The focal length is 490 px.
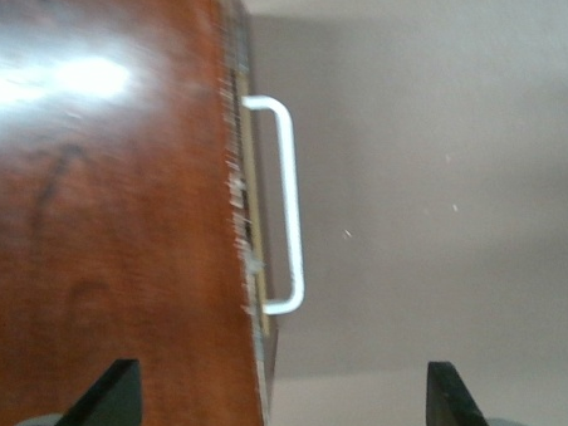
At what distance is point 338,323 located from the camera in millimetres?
554

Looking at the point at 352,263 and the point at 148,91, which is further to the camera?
the point at 352,263

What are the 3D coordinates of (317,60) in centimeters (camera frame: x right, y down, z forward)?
(3.5, -15.8, 50.2)

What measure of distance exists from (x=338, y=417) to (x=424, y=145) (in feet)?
1.091

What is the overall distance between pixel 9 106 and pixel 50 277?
0.364 feet

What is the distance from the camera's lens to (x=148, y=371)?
33.9 cm

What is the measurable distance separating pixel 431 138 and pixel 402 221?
0.312 ft

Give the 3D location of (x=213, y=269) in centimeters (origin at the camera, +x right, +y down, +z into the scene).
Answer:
(-4.6, 3.7, 32.4)

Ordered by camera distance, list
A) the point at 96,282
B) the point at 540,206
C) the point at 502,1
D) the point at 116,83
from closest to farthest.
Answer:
the point at 116,83, the point at 96,282, the point at 502,1, the point at 540,206

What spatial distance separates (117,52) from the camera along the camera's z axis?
299 millimetres

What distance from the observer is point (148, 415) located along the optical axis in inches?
13.57

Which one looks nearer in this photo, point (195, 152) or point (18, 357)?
point (195, 152)

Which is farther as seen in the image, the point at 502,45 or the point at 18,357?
the point at 502,45

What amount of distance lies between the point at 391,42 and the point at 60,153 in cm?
34.1

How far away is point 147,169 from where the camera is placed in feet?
1.024

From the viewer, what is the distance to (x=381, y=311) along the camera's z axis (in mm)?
550

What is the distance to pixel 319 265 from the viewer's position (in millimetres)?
542

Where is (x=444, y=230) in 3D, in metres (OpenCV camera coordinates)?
(0.178, 0.019, 0.531)

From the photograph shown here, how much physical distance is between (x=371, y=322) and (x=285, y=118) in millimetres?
290

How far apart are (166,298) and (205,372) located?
58 millimetres

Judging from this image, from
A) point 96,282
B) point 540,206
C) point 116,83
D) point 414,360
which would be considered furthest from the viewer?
point 414,360

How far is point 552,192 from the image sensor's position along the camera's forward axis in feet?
1.702

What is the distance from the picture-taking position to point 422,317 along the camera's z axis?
21.64 inches
